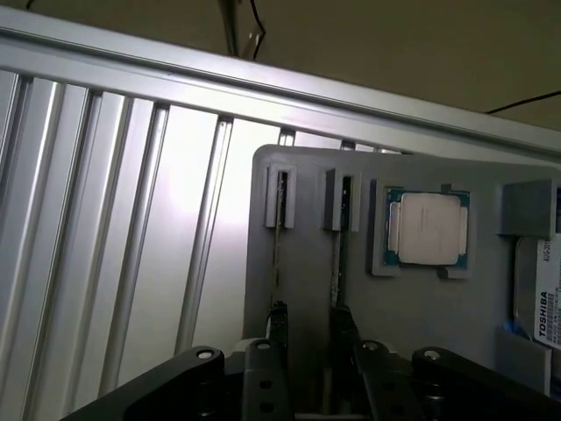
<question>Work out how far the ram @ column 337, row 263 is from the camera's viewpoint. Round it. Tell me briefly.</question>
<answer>Maybe 20 cm.</answer>
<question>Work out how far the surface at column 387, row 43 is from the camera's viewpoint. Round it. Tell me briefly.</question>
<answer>Maybe 109 cm.</answer>
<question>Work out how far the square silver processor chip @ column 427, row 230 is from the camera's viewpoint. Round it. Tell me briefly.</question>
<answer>Maybe 20 cm.</answer>
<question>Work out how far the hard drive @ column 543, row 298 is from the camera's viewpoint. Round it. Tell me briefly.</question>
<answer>Maybe 19 cm.</answer>
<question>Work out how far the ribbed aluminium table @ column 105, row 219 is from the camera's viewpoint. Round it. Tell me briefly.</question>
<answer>Maybe 21 cm.</answer>
